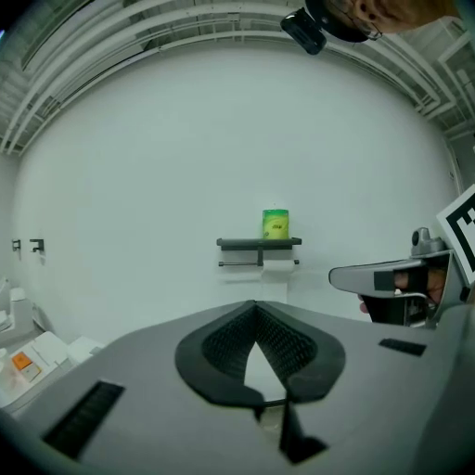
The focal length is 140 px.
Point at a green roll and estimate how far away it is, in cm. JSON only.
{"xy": [275, 218], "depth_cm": 46.4}
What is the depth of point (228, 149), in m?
0.53
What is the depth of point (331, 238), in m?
0.55
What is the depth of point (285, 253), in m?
0.55
